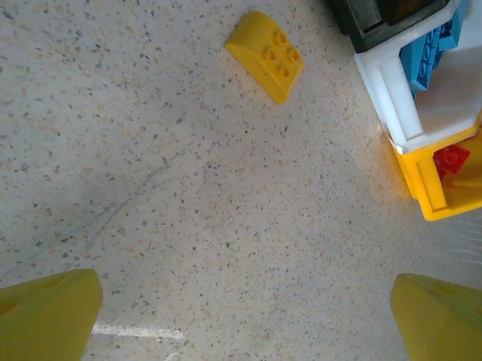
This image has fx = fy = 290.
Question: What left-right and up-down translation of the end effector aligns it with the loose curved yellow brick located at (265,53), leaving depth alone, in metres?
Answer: 0.012 metres to the right; 0.059 metres up

